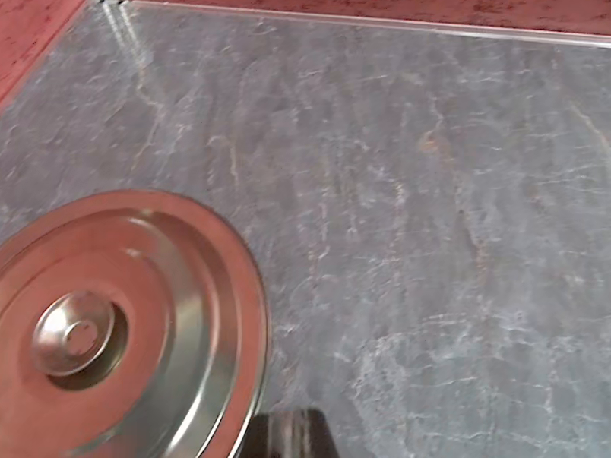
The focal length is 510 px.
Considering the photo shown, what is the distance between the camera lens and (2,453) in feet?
1.128

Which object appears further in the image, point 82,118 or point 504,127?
point 82,118

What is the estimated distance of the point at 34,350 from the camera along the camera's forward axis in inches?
14.28

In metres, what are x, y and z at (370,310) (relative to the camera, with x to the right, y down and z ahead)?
(0.046, 0.051, 0.381)

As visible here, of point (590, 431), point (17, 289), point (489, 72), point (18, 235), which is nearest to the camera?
point (590, 431)

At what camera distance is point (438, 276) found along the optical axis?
38.8 cm

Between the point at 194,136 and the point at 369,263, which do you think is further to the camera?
the point at 194,136

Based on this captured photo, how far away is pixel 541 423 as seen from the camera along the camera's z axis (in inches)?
13.22

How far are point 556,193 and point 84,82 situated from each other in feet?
1.563

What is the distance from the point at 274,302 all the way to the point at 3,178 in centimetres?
29.8

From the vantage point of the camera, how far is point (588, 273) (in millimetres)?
377

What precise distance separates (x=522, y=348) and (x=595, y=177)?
153mm

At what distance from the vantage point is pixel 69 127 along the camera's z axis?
1.663 feet

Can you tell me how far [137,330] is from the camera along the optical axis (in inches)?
14.67

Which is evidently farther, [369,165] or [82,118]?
[82,118]

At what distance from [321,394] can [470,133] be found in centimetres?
24.3

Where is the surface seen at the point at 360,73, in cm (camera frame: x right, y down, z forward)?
(5.5, -14.8, 49.9)

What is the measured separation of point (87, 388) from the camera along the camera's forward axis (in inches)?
13.94

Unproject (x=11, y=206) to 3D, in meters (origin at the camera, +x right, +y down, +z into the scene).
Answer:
(-0.270, -0.021, 0.463)

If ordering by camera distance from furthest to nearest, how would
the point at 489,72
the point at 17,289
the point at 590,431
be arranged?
the point at 489,72 → the point at 17,289 → the point at 590,431

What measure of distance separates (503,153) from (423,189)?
0.250 ft

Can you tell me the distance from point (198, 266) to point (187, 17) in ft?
1.053

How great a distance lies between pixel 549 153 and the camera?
43.0 cm
